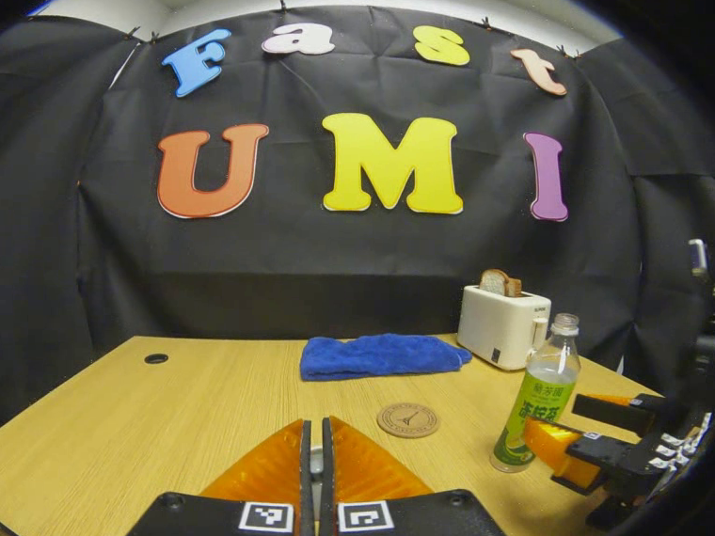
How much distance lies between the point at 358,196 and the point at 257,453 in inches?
25.82

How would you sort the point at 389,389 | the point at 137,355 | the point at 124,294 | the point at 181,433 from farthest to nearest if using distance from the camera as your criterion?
the point at 124,294, the point at 137,355, the point at 389,389, the point at 181,433

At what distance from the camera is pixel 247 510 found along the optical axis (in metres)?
0.052

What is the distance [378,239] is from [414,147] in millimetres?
284

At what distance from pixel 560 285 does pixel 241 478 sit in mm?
913

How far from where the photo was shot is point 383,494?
0.231 feet

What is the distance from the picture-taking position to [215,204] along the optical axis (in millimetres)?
655

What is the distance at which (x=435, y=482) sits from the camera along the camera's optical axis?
8.95 inches

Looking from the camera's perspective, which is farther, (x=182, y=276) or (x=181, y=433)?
(x=182, y=276)

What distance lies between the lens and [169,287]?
637mm

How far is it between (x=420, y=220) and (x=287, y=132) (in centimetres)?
41.2

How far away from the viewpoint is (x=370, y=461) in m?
0.091

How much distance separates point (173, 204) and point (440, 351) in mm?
726

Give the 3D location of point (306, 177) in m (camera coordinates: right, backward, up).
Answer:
(-0.115, -0.680, 0.248)

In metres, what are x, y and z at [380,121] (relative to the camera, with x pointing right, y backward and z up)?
(0.071, -0.684, 0.423)

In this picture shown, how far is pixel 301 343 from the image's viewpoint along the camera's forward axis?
66.6 cm

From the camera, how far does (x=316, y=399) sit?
16.32 inches

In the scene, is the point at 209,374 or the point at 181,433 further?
the point at 209,374

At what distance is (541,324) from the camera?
0.474m

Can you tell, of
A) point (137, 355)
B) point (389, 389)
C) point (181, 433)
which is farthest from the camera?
point (137, 355)

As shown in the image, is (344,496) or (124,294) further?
(124,294)

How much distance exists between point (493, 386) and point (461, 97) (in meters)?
0.828

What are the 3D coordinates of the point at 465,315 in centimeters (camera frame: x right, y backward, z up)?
(24.6, -64.4, -11.5)
